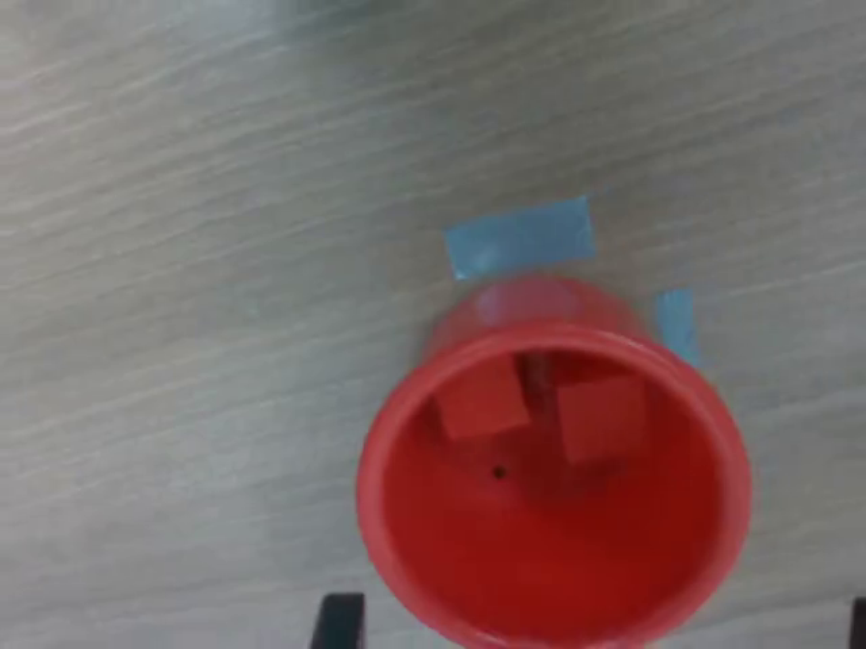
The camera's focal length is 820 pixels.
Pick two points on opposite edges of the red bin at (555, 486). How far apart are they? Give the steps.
Actual span ~ 9.4 cm
Edges: (419, 367), (688, 616)
Span in the image = sqrt((688 - 419)**2 + (616 - 367)**2) = 367 px
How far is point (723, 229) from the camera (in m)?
0.248
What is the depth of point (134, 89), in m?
0.245
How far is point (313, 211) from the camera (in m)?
0.255
